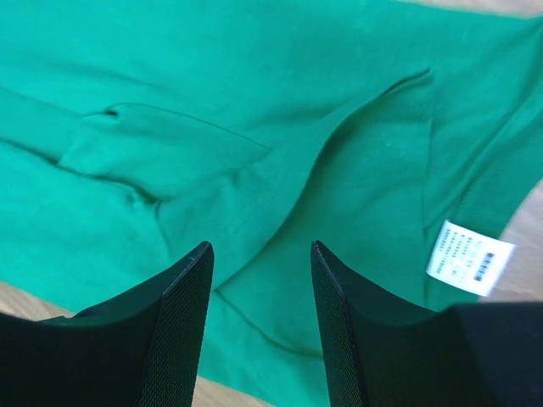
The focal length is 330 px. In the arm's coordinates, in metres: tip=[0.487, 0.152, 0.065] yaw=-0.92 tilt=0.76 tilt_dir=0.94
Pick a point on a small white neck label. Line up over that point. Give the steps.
Small white neck label: at (468, 260)
Where the gripper would land: (284, 227)
Gap right in the image ≈ 0.096 m
Gap up in the image ≈ -0.013 m
Image right, in the arm's axes = (cos(yaw), sin(yaw)) = (cos(-0.92), sin(-0.92)) = (0.606, -0.796)
Image up, in the arm's axes = (-sin(yaw), cos(yaw)) = (0.796, 0.606)
Move = gap right × image right + gap up × image up = 0.096 × (0.606, -0.796) + (-0.013) × (0.796, 0.606) = (0.048, -0.084) m
Target = tip + move = (0.487, 0.152) + (0.048, -0.084) = (0.535, 0.068) m
Distance to move = √(0.048² + (-0.084)²) = 0.097 m
Lined up before the move (within 0.02 m)? 0.097 ≥ 0.02, so no
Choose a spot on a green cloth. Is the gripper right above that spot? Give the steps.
Green cloth: at (260, 129)
Where the gripper would land: (284, 227)
Gap right in the image ≈ -0.011 m
Gap up in the image ≈ 0.055 m
Image right, in the arm's axes = (cos(yaw), sin(yaw)) = (cos(-0.92), sin(-0.92)) = (0.606, -0.796)
Image up, in the arm's axes = (-sin(yaw), cos(yaw)) = (0.796, 0.606)
Move = gap right × image right + gap up × image up = -0.011 × (0.606, -0.796) + 0.055 × (0.796, 0.606) = (0.037, 0.042) m
Target = tip + move = (0.487, 0.152) + (0.037, 0.042) = (0.524, 0.194) m
Distance to move = √(0.037² + 0.042²) = 0.056 m
Lined up (within 0.02 m)? 0.056 ≥ 0.02, so no
